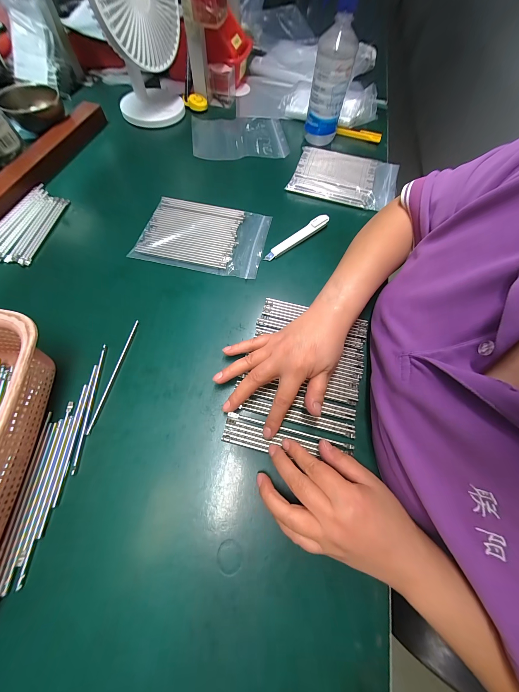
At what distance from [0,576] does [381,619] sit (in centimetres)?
33.8

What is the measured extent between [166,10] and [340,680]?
3.383 ft

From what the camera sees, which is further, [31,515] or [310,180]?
[310,180]

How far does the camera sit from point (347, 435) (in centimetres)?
26.1

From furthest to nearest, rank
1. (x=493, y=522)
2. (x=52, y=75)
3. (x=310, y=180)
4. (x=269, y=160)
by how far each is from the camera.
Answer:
(x=52, y=75) > (x=269, y=160) > (x=310, y=180) > (x=493, y=522)

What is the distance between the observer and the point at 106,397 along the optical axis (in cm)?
27.1

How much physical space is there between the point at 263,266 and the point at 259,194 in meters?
0.29

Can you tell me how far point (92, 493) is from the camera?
0.762ft

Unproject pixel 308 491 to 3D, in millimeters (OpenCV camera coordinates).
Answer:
(43, 126, 201)

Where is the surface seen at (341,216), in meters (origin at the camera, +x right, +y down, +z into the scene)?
(0.151, -0.238, 0.424)

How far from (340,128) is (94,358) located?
0.65m

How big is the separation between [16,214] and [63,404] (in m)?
0.36

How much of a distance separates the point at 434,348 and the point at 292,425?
6.38 inches

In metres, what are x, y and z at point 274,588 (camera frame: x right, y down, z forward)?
(0.014, 0.223, 0.212)

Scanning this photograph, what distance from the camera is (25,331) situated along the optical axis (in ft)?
0.73

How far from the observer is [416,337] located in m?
0.23

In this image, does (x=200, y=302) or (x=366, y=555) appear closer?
(x=366, y=555)

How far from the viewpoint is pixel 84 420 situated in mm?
259

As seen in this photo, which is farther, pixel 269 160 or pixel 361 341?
pixel 269 160

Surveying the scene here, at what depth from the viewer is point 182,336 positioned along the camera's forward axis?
1.008 feet

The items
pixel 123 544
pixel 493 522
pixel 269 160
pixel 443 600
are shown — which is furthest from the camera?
pixel 269 160

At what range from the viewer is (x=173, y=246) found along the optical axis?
1.211ft

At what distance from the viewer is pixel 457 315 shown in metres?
0.21
